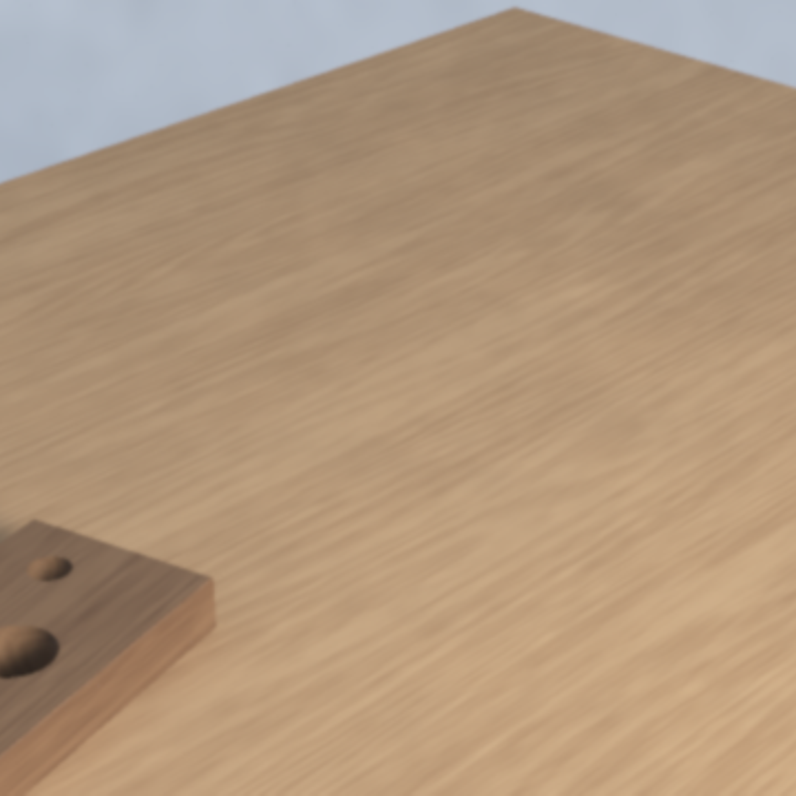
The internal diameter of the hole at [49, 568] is 0.014 m.
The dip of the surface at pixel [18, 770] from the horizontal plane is 90 degrees.
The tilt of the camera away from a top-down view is 62 degrees.
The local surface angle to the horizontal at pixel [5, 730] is 0 degrees.
